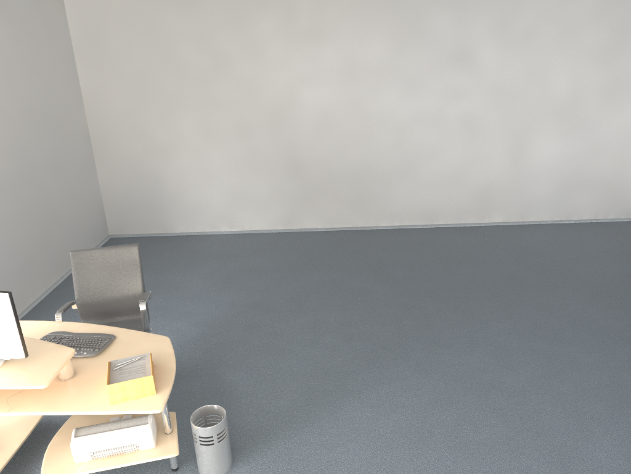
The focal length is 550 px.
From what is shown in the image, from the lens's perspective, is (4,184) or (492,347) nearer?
(492,347)

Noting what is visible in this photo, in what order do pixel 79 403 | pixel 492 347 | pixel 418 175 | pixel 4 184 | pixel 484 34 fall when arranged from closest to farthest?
pixel 79 403
pixel 492 347
pixel 4 184
pixel 484 34
pixel 418 175

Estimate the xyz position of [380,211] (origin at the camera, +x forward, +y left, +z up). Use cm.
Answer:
(708, -84, 33)

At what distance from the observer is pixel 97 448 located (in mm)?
2994

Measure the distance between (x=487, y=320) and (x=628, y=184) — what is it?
3.42 m

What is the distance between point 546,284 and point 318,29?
3.76 m

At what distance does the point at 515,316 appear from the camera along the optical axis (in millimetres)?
4837

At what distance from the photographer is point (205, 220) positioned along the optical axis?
7.22 meters

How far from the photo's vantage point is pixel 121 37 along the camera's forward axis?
6.46 metres

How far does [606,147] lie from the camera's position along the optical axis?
21.9 feet

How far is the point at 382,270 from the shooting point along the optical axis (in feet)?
19.4

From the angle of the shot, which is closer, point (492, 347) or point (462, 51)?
point (492, 347)

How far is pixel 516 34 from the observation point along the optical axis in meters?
6.26

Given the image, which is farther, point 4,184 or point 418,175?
point 418,175

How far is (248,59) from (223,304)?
2.99 metres

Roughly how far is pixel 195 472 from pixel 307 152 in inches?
172

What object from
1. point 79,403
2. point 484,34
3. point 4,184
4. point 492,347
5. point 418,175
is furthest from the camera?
point 418,175

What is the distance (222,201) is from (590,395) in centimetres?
482

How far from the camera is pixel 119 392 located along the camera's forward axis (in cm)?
276

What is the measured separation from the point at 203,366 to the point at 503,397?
2268 millimetres

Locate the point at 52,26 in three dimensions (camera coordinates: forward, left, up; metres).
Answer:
(6.07, 2.93, 2.33)

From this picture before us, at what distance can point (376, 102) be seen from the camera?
659cm

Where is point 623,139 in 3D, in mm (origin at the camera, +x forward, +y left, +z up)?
(6622, -3730, 1176)
